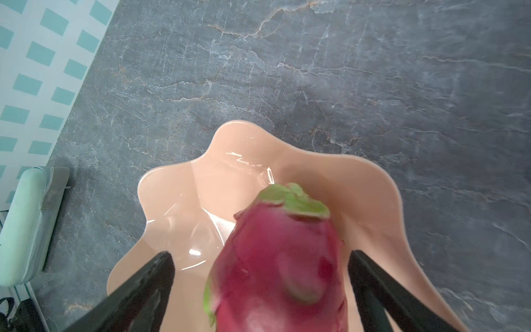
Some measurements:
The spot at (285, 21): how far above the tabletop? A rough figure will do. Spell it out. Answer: zero inches
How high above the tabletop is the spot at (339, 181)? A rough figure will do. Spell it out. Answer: two inches
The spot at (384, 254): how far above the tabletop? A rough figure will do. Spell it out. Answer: two inches
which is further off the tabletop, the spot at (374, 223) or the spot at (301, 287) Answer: the spot at (301, 287)
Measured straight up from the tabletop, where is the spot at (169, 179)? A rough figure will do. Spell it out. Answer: two inches
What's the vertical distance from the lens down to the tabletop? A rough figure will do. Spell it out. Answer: seven inches
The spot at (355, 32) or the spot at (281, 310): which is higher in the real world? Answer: the spot at (281, 310)
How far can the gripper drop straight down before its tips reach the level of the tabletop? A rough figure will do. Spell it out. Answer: four inches
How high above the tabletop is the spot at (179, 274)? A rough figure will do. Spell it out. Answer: one inch
